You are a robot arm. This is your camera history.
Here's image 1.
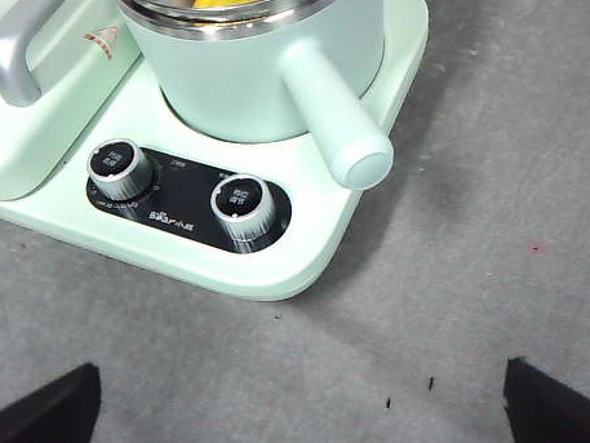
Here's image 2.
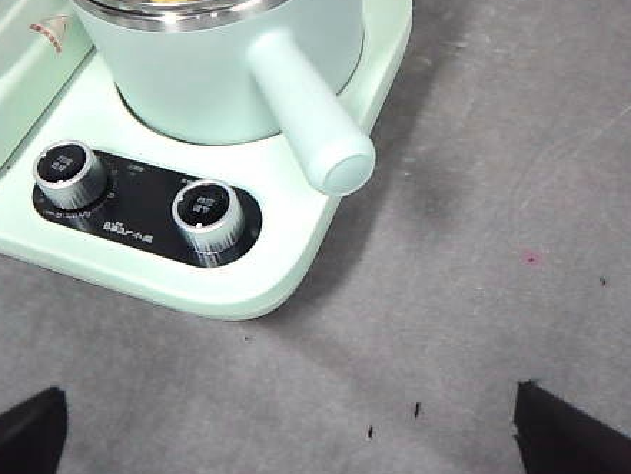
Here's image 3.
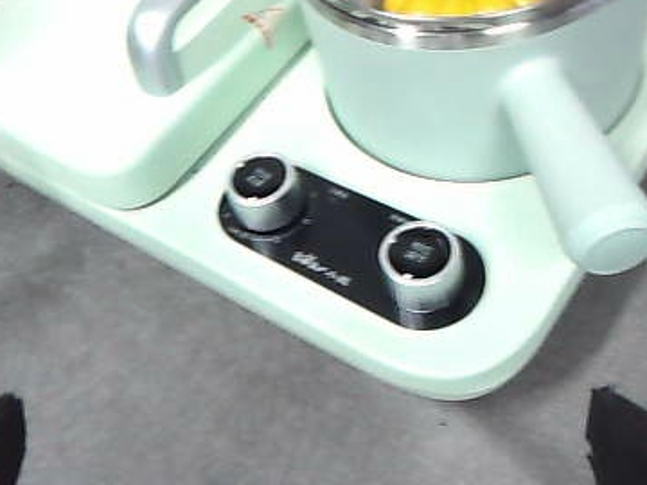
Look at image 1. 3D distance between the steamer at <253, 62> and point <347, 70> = 0.06 m
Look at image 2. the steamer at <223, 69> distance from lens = 0.31 m
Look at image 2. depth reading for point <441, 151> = 0.41 m
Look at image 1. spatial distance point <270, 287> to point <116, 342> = 0.12 m
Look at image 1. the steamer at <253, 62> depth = 0.31 m
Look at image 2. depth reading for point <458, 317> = 0.35 m
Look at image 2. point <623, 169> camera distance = 0.39 m
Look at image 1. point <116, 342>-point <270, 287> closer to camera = point <270, 287>
